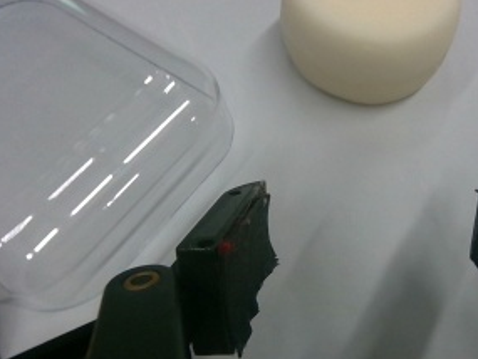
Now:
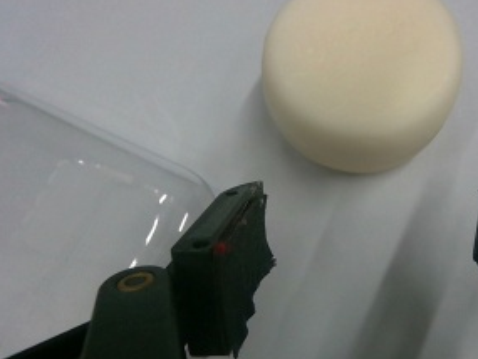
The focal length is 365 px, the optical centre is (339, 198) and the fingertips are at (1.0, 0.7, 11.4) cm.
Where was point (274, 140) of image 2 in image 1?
[284, 67]
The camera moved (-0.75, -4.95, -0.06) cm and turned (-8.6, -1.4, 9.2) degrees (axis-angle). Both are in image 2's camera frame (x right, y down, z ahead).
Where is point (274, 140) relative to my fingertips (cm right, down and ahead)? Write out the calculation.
Same point in image 1: (284, 67)
Lens distortion: small
Corrected for the turn = (284, 67) rotated by (8.6, 1.4, -9.2) degrees = (264, 13)
Parallax in y = 13 - 140 = -127 px
Pixels from centre = 13 - 198 = -185 px
Depth = (focal length · move down - pixels from centre · move ahead) / parallax = (365 · (-4.95) - (-185) · (-0.06)) / (-127) = (-1806.75 - 11.1) / (-127) = -1817.85 / (-127) = 14.3 cm
Right of the camera = (x - centre x) · depth / focal length = (274 - 339) · 14.3 / 365 = -2.5 cm
Down from the camera = (y - centre y) · depth / focal length = (140 - 198) · 14.3 / 365 = -2.3 cm
Offset = (right, down, depth) - fingertips = (-2.5, -2.3, 14.3) - (1.0, 0.7, 11.4) = (-3.5, -3.0, 2.9) cm
If I closed now, would that point be between the fingertips? no
